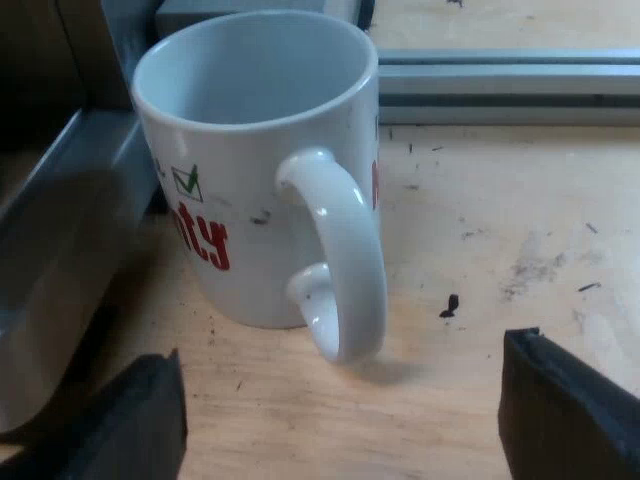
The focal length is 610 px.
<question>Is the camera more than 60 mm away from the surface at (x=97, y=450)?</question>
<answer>Yes</answer>
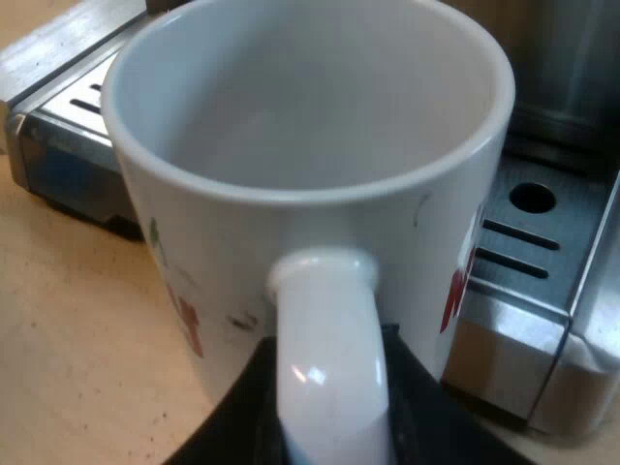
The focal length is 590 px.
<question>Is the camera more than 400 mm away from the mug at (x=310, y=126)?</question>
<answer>No</answer>
